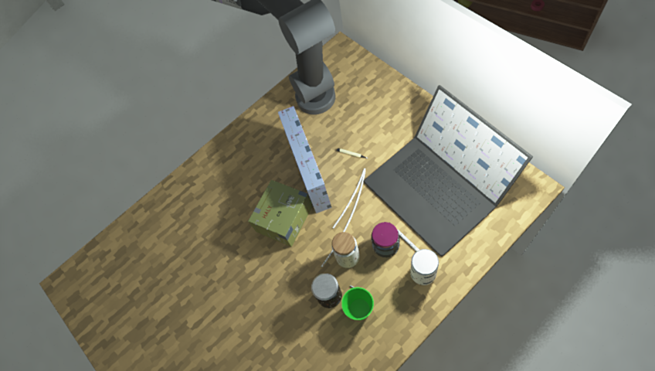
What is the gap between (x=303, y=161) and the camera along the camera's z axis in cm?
142.7

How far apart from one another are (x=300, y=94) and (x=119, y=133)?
1505 millimetres

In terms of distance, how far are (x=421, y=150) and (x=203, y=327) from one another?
2.834 feet

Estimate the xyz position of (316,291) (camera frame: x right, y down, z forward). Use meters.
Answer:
(-0.030, 0.286, 1.318)

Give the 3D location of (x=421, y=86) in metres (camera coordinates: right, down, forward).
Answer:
(0.336, -0.353, 1.743)

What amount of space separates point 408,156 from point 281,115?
42.8 centimetres

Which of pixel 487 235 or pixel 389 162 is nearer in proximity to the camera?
pixel 487 235

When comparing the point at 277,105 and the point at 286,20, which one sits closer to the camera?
the point at 286,20

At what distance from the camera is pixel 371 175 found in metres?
1.56

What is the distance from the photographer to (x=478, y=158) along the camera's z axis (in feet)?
4.71

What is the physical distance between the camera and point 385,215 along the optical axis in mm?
1504

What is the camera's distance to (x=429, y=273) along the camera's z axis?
129.8 cm

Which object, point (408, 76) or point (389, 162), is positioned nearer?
point (389, 162)

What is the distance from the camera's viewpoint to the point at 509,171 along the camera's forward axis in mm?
1374

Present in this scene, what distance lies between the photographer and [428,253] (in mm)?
1321

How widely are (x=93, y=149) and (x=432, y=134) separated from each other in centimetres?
196.6

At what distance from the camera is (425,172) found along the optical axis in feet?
5.03
